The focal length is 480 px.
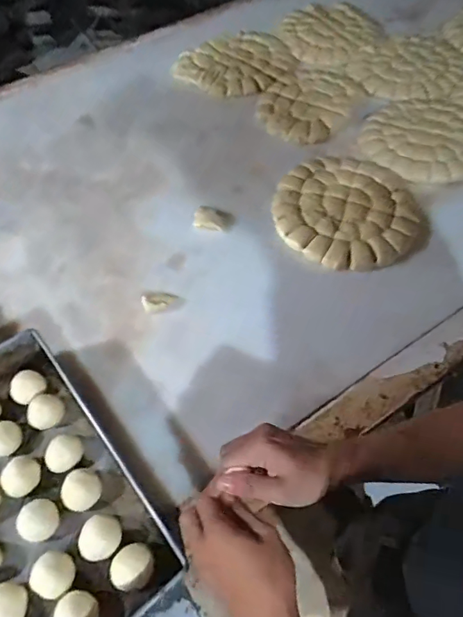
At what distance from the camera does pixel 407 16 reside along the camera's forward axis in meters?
1.29

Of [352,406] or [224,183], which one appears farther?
[224,183]

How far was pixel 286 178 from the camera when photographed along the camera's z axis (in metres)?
0.93

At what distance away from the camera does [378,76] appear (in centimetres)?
117.2

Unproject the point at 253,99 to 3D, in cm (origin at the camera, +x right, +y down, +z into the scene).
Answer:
(5.4, -51.2, 116.4)

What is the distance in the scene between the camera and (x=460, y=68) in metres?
1.15

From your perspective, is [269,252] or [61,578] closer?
[61,578]

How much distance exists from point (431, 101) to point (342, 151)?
30.6cm

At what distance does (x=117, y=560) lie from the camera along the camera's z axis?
0.56 metres

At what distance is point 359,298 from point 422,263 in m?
0.12

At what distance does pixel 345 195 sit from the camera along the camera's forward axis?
0.90 m

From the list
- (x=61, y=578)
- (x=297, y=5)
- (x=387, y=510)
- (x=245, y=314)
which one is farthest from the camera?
(x=297, y=5)

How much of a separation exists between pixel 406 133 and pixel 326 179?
0.24m

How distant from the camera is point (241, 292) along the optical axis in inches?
32.82

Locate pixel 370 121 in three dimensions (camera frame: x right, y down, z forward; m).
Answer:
(0.306, -0.413, 1.049)

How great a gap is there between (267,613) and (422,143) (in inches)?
36.76

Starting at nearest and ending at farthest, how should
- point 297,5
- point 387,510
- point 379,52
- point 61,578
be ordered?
point 61,578 → point 387,510 → point 379,52 → point 297,5

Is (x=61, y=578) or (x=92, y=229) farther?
(x=92, y=229)

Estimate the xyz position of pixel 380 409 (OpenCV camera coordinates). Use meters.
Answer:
(0.215, 0.145, 0.684)

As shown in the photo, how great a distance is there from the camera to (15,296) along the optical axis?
2.828 feet

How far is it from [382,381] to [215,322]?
11.34 inches

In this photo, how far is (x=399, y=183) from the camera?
3.105ft

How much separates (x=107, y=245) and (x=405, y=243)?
546 millimetres
